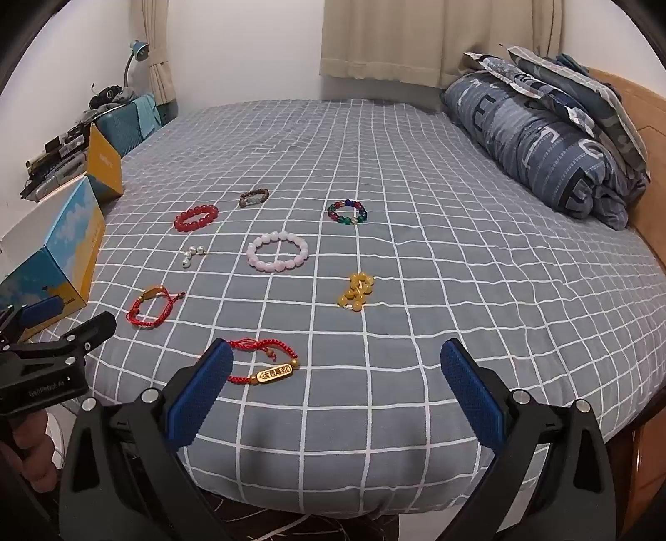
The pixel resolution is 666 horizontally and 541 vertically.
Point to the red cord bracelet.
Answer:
[267, 362]

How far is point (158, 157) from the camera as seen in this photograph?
0.67 metres

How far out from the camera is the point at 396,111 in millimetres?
931

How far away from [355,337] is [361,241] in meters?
0.14

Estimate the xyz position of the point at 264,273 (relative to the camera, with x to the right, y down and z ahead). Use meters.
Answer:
(-0.087, 0.002, 0.286)

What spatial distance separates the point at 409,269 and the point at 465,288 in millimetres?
73

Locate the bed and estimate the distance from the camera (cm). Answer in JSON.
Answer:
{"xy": [416, 167], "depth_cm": 58.1}

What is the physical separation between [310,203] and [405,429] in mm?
346

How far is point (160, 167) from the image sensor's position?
597 millimetres

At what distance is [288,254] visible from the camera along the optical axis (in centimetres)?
30.8

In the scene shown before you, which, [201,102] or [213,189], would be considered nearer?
[213,189]

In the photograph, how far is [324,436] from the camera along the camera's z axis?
0.16m

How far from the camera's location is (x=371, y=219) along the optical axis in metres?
0.37

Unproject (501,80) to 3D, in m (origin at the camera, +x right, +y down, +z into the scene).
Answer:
(0.565, -0.669, 0.567)

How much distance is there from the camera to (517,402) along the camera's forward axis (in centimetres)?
5.9

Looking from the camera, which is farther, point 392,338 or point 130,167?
point 130,167

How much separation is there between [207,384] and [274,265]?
8.38 inches

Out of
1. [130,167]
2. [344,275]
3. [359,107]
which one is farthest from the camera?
[359,107]

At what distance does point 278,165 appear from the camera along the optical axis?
1.796 ft
